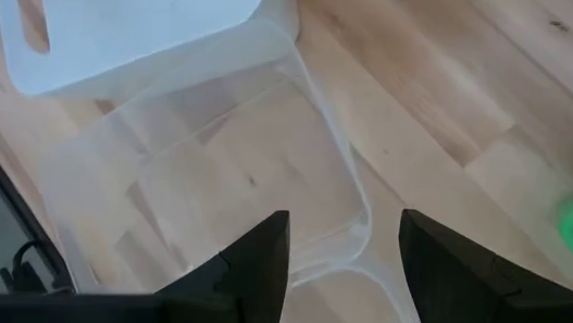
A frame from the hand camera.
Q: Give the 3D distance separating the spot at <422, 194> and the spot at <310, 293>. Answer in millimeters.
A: 111
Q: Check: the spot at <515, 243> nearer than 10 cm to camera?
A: Nope
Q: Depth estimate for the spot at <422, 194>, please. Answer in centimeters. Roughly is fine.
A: 24
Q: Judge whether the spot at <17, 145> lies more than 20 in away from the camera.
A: Nope
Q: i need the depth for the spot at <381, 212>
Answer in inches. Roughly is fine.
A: 10
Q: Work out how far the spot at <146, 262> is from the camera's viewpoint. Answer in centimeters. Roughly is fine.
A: 32
